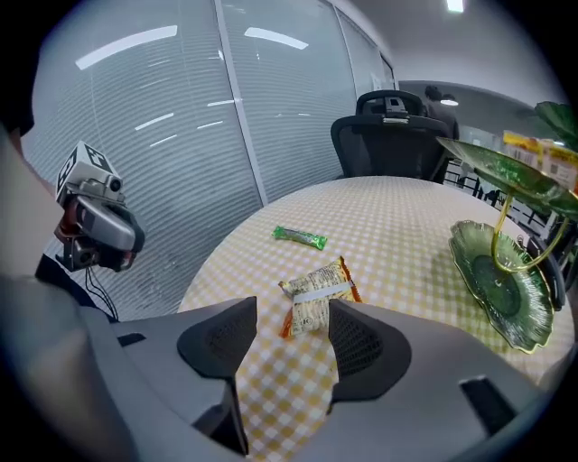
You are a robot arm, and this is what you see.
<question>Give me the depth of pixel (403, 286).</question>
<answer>Maybe 15.0cm.</answer>
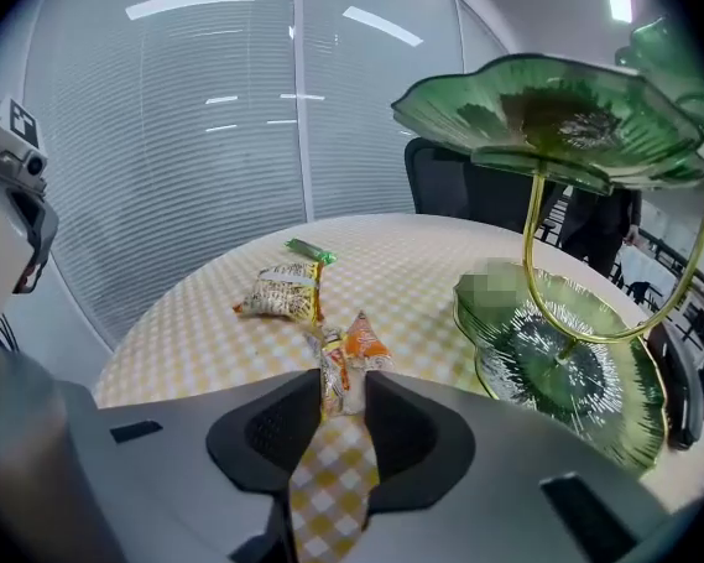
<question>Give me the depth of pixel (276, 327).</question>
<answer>Maybe 18.8cm.</answer>
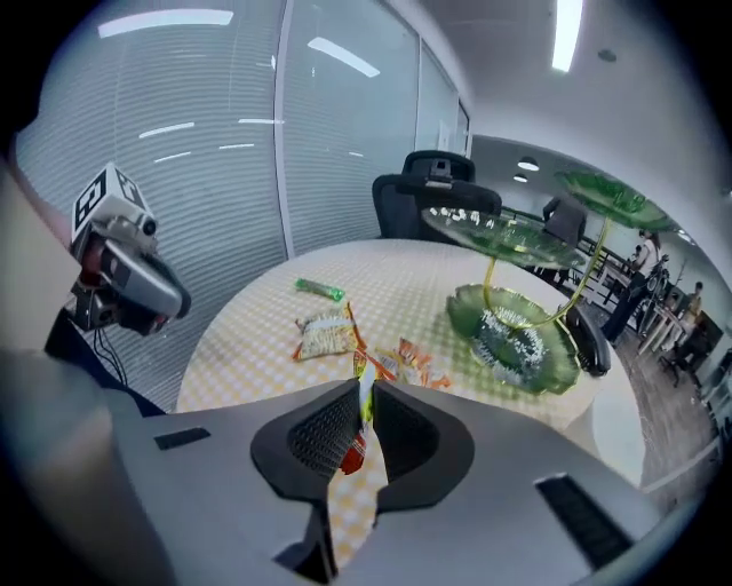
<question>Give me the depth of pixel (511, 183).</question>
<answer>Maybe 247.7cm.</answer>
